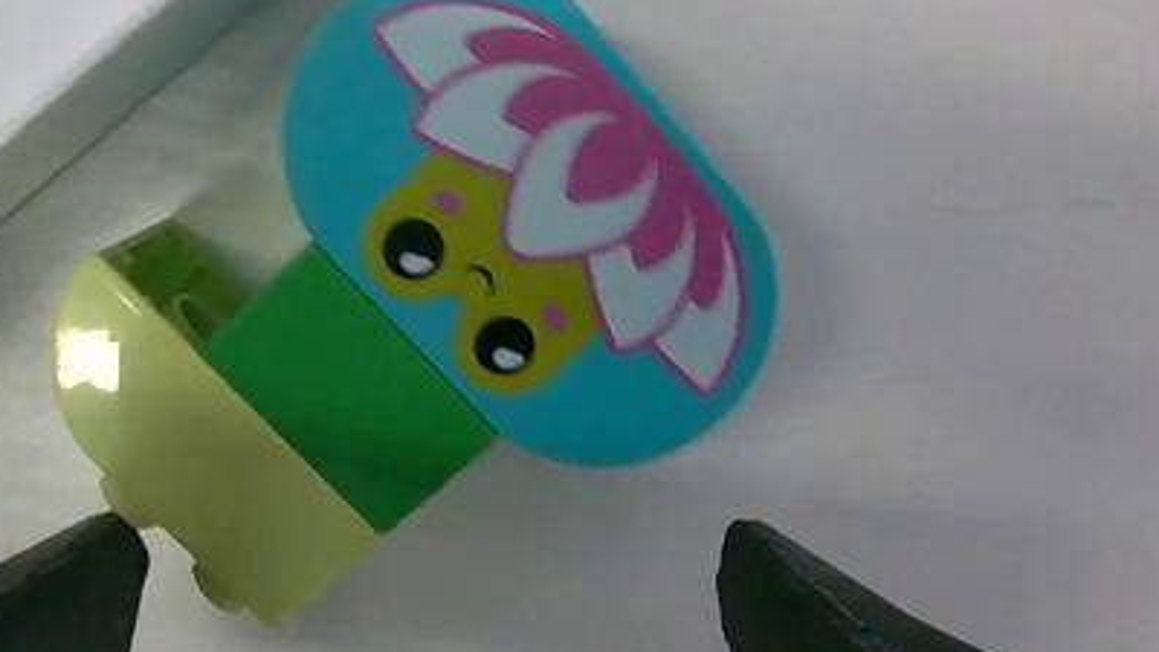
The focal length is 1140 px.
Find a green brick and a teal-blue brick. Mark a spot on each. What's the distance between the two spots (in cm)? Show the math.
Green brick: pixel (360, 398), depth ≈ 13.3 cm
Teal-blue brick: pixel (531, 210), depth ≈ 12.4 cm
Gap across the image ≈ 2.8 cm
Depth gap = 13.3 - 12.4 = 0.9 cm
Total distance = √(gap across the image² + depth gap²) = √(2.8² + 0.9²) = 2.9 cm
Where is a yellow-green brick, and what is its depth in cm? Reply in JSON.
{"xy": [169, 441], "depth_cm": 13.5}
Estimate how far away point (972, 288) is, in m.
0.16
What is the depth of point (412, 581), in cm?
17.4
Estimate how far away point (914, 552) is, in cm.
17.0
